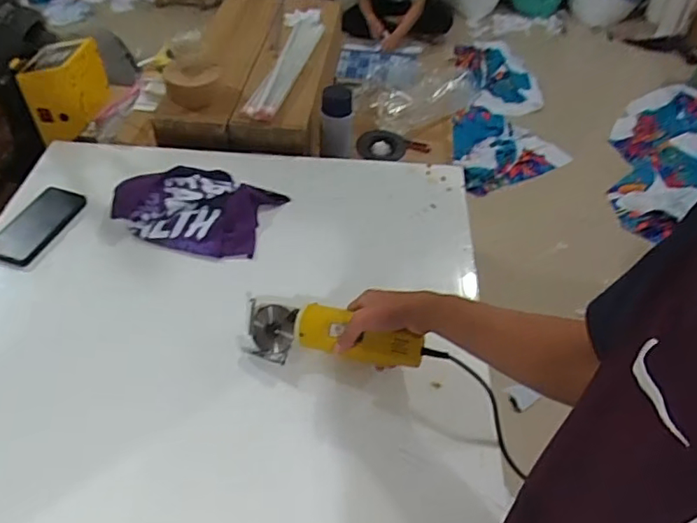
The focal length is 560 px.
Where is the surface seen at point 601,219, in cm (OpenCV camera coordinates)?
(97.0, -16.0, 214.9)

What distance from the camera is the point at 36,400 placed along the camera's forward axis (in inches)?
27.59

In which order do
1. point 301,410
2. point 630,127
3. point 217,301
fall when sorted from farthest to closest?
1. point 630,127
2. point 217,301
3. point 301,410

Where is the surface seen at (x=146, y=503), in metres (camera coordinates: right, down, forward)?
(-0.232, 0.279, 0.645)

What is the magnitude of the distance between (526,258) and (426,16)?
1.300 m

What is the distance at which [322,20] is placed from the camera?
1.251 m

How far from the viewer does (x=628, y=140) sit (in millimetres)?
2276

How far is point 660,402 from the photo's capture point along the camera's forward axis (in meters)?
0.286

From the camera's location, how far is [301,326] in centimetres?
74.5

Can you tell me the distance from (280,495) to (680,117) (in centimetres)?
242.6

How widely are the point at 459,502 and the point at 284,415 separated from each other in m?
0.237

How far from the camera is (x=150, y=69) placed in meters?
1.384

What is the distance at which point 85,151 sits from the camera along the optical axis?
1.035 metres

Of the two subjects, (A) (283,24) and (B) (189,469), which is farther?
(A) (283,24)

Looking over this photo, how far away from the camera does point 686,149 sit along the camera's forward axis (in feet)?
7.369

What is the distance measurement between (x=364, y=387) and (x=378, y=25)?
2133 millimetres

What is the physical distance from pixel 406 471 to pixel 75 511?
1.250 feet

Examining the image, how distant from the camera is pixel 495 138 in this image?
7.260ft

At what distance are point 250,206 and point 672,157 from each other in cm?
195.7

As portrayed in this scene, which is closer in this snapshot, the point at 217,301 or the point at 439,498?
the point at 439,498

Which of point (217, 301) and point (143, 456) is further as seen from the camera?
point (217, 301)

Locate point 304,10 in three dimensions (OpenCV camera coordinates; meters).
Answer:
(-0.103, -0.580, 1.295)

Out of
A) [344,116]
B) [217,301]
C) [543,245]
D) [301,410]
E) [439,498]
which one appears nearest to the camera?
[439,498]
